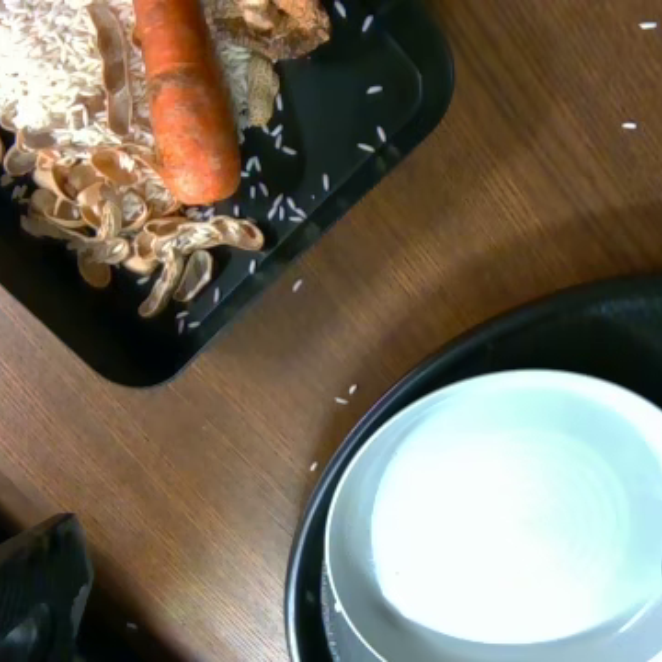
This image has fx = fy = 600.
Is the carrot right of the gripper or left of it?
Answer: left
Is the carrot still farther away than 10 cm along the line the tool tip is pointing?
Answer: Yes.
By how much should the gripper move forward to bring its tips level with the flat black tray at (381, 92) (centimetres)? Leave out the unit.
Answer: 19.4
